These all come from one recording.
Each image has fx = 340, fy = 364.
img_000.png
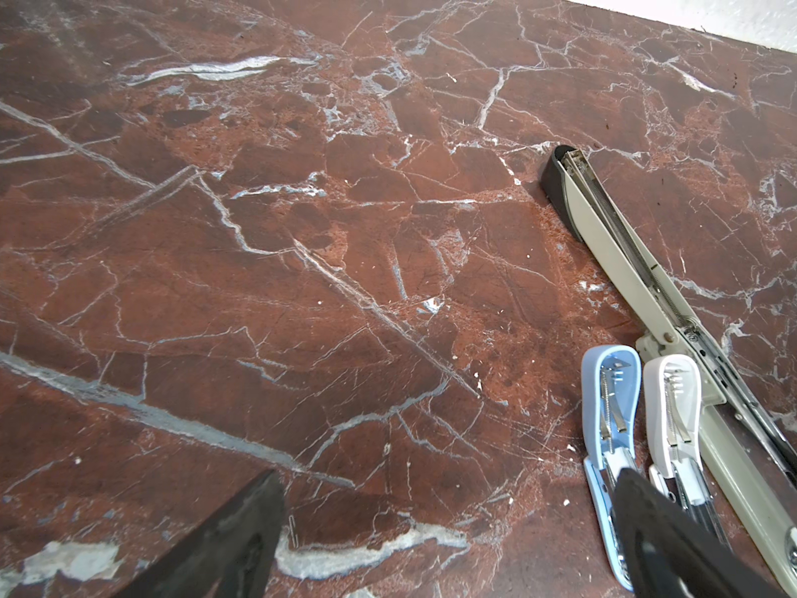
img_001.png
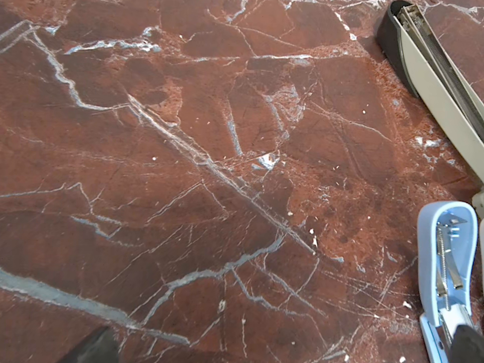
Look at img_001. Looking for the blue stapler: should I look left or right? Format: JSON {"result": "right"}
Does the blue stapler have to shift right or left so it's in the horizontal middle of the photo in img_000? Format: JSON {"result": "left"}
